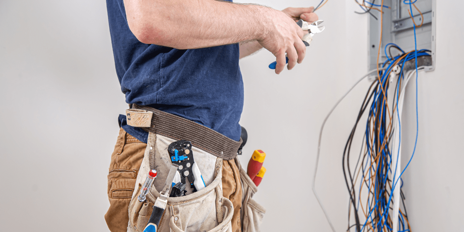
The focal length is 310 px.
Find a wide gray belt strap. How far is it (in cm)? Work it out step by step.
Location: (183, 130)
Edges: (127, 110), (237, 150)
Size in the image = √((237 - 127)² + (150 - 110)²) = 117 px
Real size ≈ 31.0 cm
Distance = focal length × real size / size in the image = 310 × 31.0 / 117 = 82.1 cm
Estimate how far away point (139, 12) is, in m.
0.65
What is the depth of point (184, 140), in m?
0.81
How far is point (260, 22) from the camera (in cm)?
78.5
